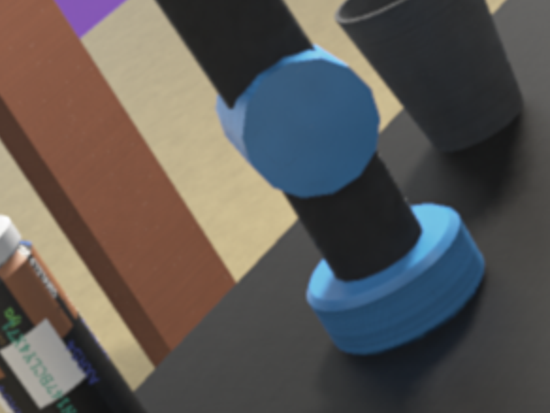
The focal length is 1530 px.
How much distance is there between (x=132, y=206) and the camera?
8.419ft

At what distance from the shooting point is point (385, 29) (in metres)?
0.901

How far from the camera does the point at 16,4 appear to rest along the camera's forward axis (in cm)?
245.6

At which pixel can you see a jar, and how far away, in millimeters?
(34,351), 782 millimeters

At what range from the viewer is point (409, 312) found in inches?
29.45

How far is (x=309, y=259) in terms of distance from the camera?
3.017 feet

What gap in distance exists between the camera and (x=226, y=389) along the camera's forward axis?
825mm

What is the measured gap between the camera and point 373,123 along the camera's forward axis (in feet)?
2.387
